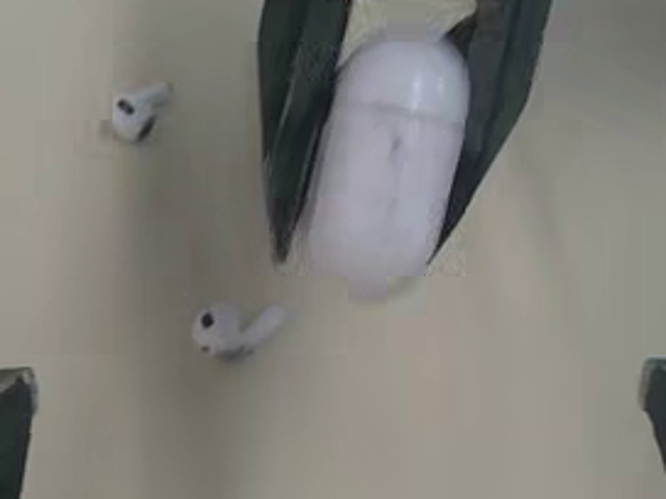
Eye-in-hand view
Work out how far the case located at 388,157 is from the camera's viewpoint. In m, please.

~0.147m

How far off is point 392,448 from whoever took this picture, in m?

~0.249m

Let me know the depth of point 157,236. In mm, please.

~277mm

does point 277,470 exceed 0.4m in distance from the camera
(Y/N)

N

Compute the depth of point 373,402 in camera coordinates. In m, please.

~0.257m

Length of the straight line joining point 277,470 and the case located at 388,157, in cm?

~11.8cm

